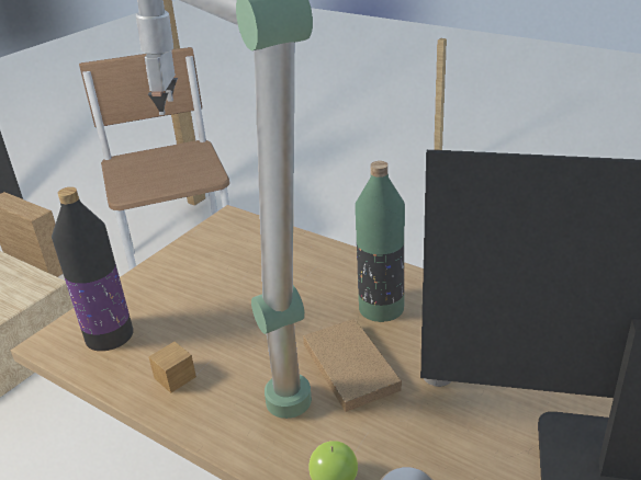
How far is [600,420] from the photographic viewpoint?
1.054 metres

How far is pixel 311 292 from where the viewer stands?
1.388m

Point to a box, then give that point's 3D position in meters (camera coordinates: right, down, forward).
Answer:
(351, 364), at (0.054, 0.212, 1.174)

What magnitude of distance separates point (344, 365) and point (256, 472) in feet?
0.773

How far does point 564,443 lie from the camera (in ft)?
3.356

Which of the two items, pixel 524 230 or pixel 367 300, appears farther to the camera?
pixel 367 300

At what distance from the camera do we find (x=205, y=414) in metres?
1.134

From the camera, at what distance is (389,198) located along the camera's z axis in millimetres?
1169

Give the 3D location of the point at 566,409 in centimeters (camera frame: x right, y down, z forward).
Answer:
(39.5, 27.2, 109.0)

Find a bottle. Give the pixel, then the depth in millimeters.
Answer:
(380, 247), 1203 millimeters

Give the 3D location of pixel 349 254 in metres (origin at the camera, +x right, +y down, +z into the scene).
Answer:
(0.063, 0.032, 1.489)

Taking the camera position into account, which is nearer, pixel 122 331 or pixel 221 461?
pixel 221 461

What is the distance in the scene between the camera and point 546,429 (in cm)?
104.8

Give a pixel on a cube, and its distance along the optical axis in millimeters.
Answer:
[172,366], 1159 millimeters

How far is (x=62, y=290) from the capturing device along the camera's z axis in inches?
95.63

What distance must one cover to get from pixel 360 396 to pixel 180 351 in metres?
0.318

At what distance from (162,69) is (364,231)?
1.530ft

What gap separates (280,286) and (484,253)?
29.3 centimetres

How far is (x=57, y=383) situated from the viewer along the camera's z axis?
4.095 feet

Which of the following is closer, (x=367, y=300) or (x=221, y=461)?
(x=221, y=461)
